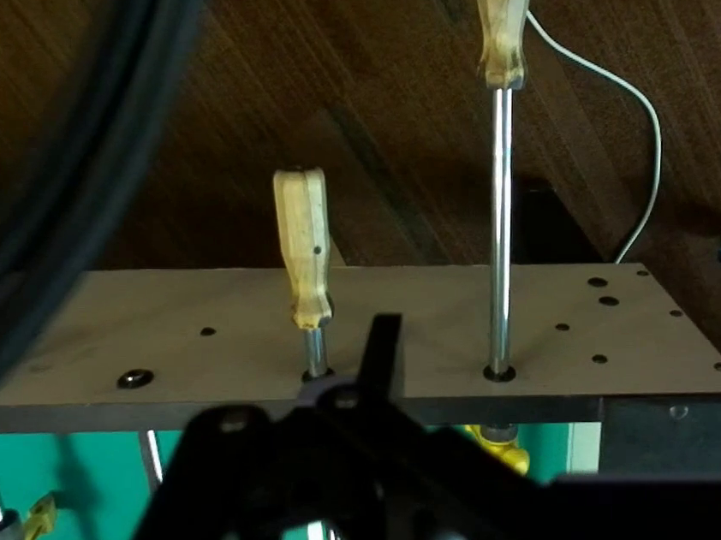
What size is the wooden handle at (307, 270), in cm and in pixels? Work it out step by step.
Actual size ~ 12.4 cm
Opposite edges: (297, 171), (313, 327)
Apparent size = sqrt((313 - 297)**2 + (327 - 171)**2) = 157 px
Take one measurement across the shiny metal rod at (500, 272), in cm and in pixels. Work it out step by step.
Actual size ~ 23.0 cm
Opposite edges: (499, 375), (503, 89)
Apparent size = sqrt((503 - 499)**2 + (375 - 89)**2) = 286 px
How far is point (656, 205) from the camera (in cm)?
138.1
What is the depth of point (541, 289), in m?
0.697
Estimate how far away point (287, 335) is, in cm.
59.8
